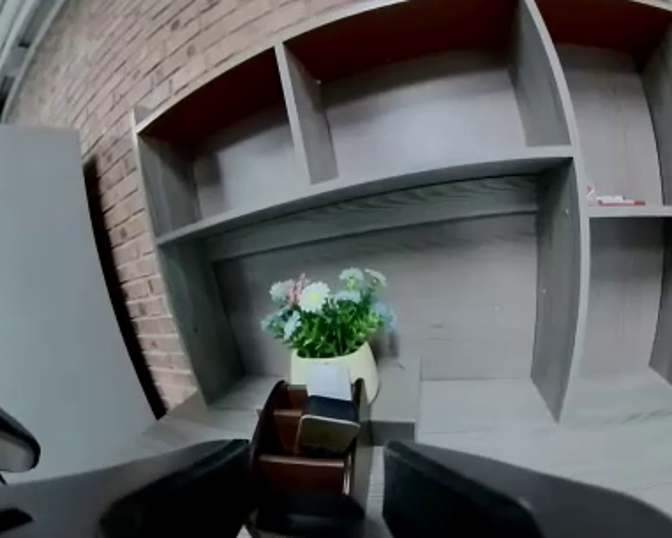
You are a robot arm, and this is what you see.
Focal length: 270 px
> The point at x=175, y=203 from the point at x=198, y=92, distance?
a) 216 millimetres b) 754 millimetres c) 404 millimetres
a
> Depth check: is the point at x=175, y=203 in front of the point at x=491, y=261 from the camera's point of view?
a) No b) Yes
a
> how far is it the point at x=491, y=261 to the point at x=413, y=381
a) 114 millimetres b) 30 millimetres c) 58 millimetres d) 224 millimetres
d
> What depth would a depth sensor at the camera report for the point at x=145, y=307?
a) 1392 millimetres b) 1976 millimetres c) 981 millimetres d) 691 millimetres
d
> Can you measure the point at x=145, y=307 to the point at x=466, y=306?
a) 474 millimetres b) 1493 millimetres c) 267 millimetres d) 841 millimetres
d
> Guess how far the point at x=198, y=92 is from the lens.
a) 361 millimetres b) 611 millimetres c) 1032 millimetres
a
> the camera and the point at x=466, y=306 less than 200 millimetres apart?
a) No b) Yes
a
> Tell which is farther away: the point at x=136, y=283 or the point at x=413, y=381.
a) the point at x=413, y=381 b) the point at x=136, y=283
b
